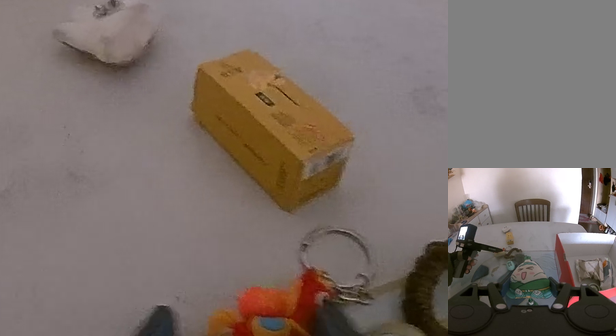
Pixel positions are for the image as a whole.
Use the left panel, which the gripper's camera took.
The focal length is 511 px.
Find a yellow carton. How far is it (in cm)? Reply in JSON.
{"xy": [272, 128], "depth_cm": 19.8}
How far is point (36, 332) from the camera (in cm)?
16.4
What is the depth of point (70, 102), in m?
0.24
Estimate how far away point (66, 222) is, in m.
0.20
